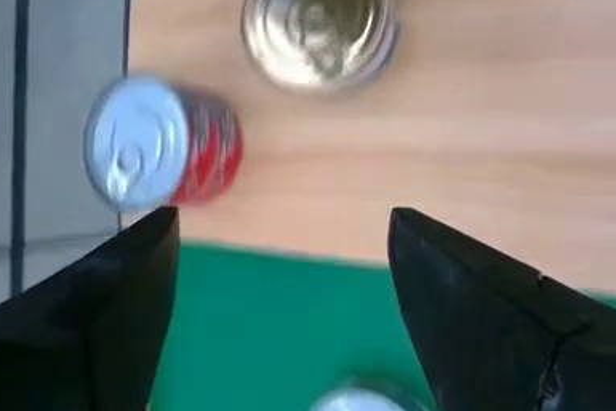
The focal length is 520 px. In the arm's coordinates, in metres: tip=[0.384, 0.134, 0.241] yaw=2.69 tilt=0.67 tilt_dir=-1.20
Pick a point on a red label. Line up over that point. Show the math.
Red label: pixel (210, 151)
Going straight down, the gripper lands at: (443, 209)
Error right in the image ≈ -0.124 m
Error up in the image ≈ 0.033 m
Image right, in the arm's axes = (cos(yaw), sin(yaw)) = (cos(2.69), sin(2.69)) = (-0.900, 0.436)
Image up, in the arm's axes = (-sin(yaw), cos(yaw)) = (-0.436, -0.900)
Move = error right * image right + error up * image up = -0.124 * (-0.900, 0.436) + 0.033 * (-0.436, -0.900) = (0.097, -0.084) m
New position = tip + move = (0.384, 0.134) + (0.097, -0.084) = (0.481, 0.050) m
Distance to move = sqrt(0.097^2 + (-0.084)^2) = 0.128 m
Lined up before moving (within 0.02 m)? 0.128 >= 0.02, so no
